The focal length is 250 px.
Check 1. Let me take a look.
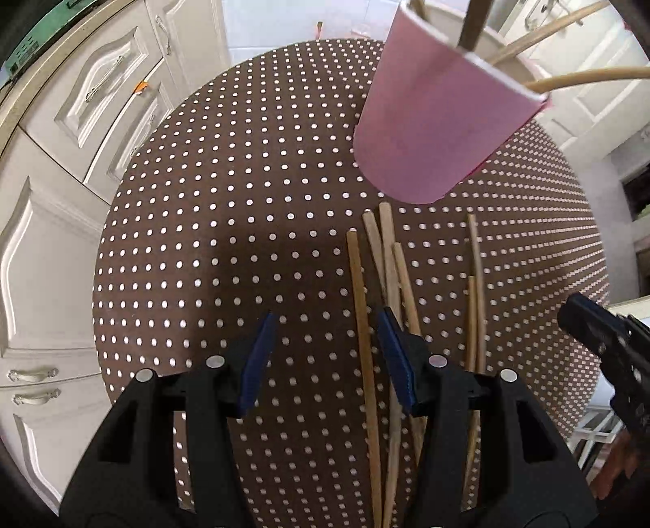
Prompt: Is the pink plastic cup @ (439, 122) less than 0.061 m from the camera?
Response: no

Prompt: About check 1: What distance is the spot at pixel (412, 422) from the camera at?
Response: 0.119 m

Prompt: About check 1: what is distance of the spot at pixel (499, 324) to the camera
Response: 0.142 m

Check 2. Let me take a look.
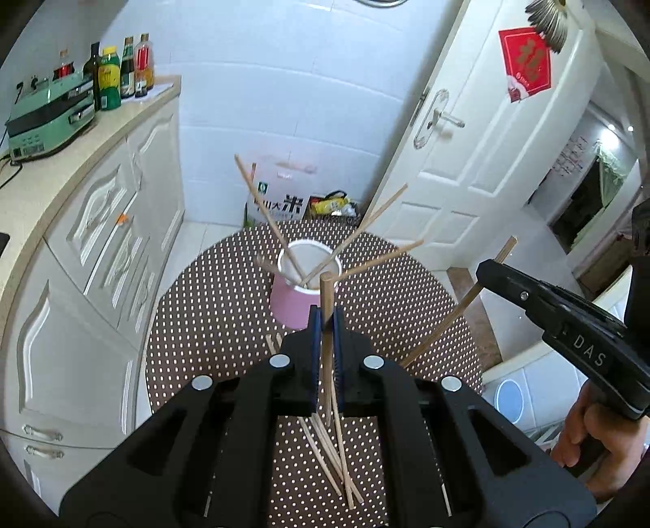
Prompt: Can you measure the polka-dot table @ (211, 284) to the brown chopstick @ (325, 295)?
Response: 0.295 m

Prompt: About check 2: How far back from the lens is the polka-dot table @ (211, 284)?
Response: 0.357 m

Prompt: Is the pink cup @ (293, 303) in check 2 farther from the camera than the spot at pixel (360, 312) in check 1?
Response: yes

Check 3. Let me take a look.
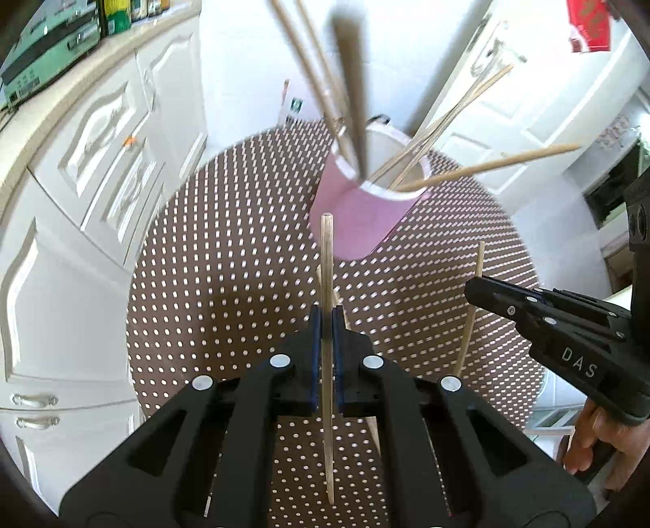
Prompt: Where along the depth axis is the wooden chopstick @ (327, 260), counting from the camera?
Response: 0.132 m

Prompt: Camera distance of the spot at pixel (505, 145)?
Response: 0.819 m

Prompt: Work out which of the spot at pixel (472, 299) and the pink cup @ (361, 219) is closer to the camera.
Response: the spot at pixel (472, 299)

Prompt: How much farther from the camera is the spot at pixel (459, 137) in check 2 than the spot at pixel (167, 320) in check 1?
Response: 0.684 m

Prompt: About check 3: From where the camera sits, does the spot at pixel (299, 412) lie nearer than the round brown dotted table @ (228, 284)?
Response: yes

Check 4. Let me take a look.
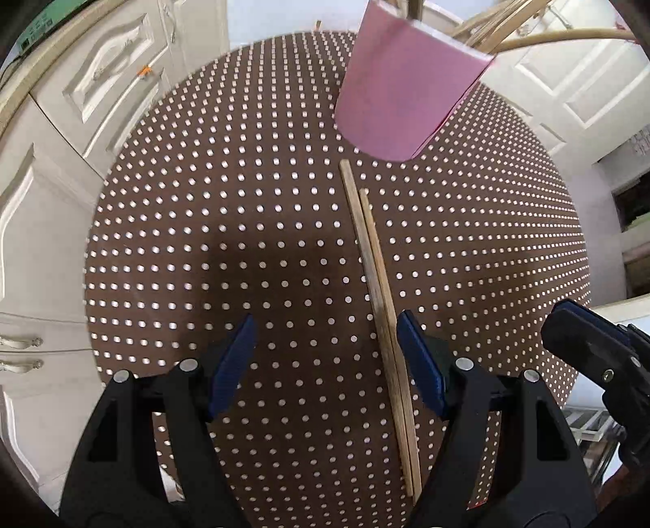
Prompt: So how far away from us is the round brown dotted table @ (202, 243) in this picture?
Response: 0.137 m

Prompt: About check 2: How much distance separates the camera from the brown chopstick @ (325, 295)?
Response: 0.123 m

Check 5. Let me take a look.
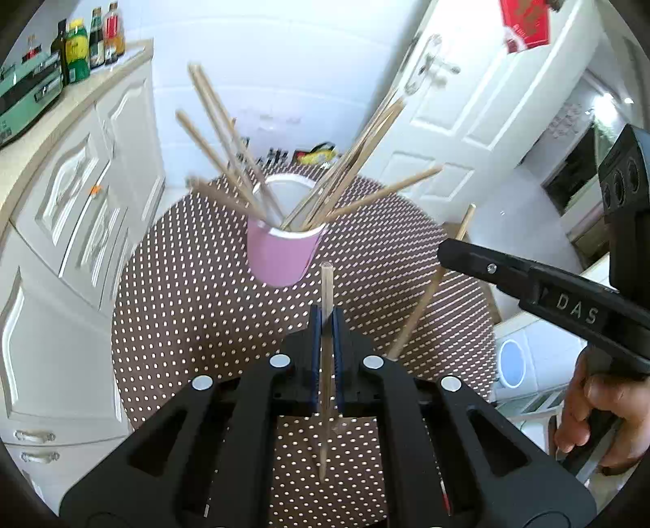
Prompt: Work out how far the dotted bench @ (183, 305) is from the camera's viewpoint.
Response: 0.250 m

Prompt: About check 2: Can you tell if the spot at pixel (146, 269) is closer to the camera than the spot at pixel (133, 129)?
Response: no

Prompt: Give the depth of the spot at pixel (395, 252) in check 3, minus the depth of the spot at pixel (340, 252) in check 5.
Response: -0.086 m

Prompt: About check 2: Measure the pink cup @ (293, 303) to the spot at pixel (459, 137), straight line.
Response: 0.908 m

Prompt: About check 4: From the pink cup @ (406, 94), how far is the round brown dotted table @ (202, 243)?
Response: 0.146 m

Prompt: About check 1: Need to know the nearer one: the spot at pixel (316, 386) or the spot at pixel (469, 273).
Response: the spot at pixel (316, 386)

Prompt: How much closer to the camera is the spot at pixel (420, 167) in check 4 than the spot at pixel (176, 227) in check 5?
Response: 0.120 m

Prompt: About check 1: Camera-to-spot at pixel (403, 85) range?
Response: 0.086 m

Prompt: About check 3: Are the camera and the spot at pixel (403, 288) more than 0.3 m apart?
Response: no

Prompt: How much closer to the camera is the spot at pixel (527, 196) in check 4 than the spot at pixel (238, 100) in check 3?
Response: 0.700 m

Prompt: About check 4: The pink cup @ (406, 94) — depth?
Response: 0.114 m

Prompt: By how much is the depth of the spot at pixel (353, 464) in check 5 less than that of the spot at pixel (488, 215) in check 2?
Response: 1.014 m

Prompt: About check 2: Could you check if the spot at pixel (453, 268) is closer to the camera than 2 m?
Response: yes

